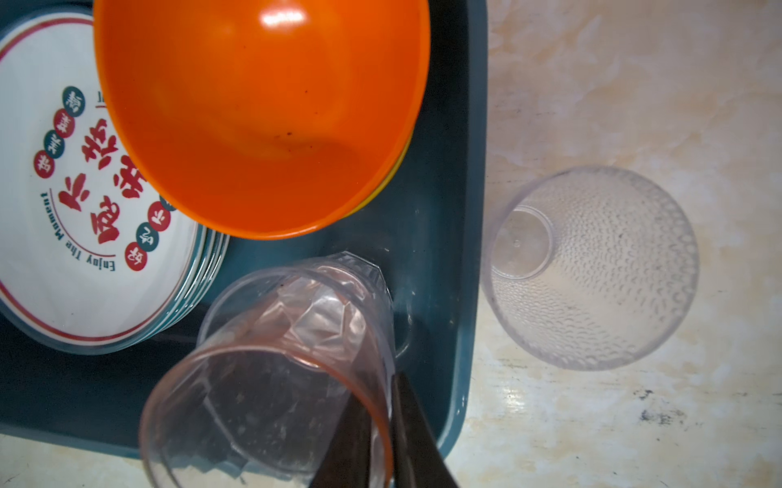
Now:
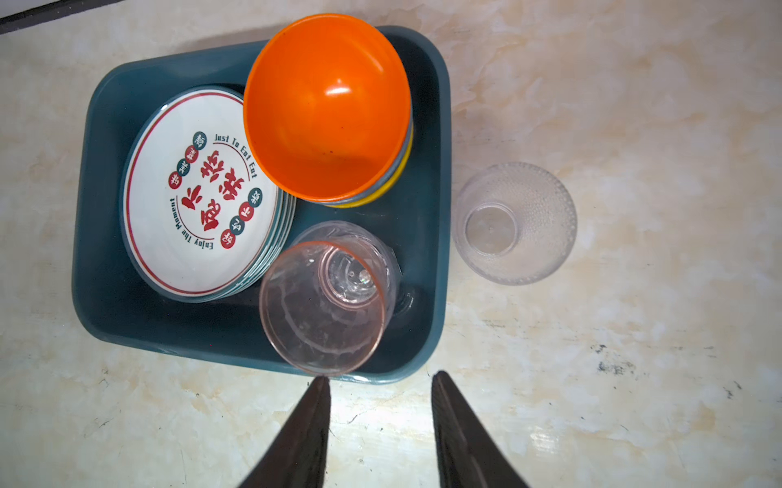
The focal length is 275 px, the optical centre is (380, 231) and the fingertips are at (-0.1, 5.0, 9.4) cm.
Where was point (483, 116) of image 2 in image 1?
[511, 74]
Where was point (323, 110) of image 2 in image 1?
[263, 57]
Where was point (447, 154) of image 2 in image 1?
[480, 139]
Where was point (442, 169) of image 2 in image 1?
[470, 163]
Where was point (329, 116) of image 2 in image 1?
[277, 68]
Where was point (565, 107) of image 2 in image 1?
[632, 65]
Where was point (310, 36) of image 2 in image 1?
out of view
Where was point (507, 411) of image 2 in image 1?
[524, 466]
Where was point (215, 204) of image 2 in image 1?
[111, 204]
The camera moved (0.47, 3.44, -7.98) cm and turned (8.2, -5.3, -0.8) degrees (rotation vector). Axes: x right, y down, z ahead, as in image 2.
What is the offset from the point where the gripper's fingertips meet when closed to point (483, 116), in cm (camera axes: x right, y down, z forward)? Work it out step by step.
Match in image 1: (511, 74)
Lens distortion: small
Without the rotation = (511, 74) rotated by (-8.2, 5.3, 0.8) degrees = (535, 118)
Disparity in x = 535 - 483 = 52 px
Pixels from centre = 535 - 380 = 155 px
Depth = (focal length * move right - pixels from centre * move ahead) / disparity = (275 * 0.47 - 155 * (-7.98)) / 52 = (129.25 - (-1236.9)) / 52 = 1366.15 / 52 = 26.3 cm
Right of the camera ~ 9.9 cm
Down from the camera ~ -10.3 cm
Offset = (right, down, depth) - fingertips = (9.9, -10.3, 26.3) - (-0.1, 5.0, 9.4) = (10.0, -15.3, 16.9) cm
Would the fingertips close on that exact spot? no
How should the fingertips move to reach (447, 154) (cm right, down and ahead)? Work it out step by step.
Match in image 1: (480, 139)
Lens distortion: small
Without the rotation = (480, 139) rotated by (-8.2, 5.3, 0.8) degrees = (507, 180)
Disparity in x = 507 - 447 = 60 px
Pixels from centre = 507 - 380 = 127 px
Depth = (focal length * move right - pixels from centre * move ahead) / disparity = (275 * 0.47 - 127 * (-7.98)) / 60 = (129.25 - (-1013.46)) / 60 = 1142.71 / 60 = 19.0 cm
Right of the camera ~ 4.7 cm
Down from the camera ~ -5.0 cm
Offset = (right, down, depth) - fingertips = (4.7, -5.0, 19.0) - (-0.1, 5.0, 9.4) = (4.8, -10.0, 9.6) cm
Would the fingertips close on that exact spot? no
